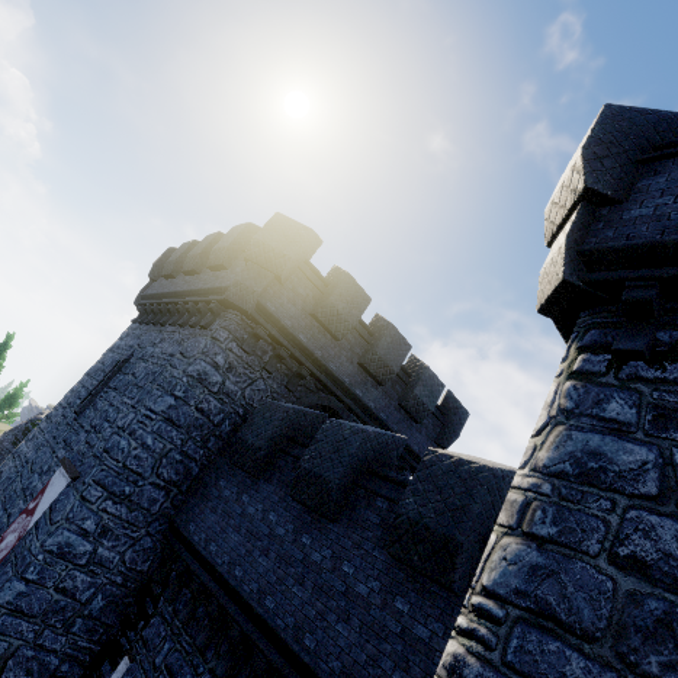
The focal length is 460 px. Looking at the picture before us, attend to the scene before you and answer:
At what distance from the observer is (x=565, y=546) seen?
163 inches

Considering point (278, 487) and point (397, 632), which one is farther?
point (278, 487)

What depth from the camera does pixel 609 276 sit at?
5.21 metres

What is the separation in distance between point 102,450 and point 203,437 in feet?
8.43

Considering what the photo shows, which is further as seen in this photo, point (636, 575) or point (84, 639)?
point (84, 639)

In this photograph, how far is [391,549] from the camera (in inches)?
299

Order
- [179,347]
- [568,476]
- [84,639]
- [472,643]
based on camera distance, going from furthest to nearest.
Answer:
[179,347], [84,639], [568,476], [472,643]

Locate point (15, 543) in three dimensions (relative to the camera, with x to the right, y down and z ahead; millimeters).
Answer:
(-7885, 4974, 12205)

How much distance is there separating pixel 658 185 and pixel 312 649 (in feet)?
27.7

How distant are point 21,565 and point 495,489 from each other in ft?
35.7

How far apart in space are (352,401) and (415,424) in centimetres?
327

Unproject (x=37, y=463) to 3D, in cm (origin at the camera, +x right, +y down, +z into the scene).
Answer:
(-967, 397, 1585)

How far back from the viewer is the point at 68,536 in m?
11.6

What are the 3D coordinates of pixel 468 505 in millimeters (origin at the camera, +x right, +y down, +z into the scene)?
(1933, 2459, 6938)

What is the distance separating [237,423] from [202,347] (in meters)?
2.43

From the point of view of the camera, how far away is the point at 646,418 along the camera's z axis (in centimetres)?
436

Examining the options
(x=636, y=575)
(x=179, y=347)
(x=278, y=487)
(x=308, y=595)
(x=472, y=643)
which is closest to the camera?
(x=636, y=575)

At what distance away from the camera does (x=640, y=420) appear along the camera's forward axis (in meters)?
4.38

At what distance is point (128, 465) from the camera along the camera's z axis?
12.3 m

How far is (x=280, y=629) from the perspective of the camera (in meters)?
8.33

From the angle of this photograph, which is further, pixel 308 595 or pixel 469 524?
pixel 308 595

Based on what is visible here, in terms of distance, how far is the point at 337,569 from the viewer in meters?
8.40

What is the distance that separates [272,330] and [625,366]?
10.5 meters
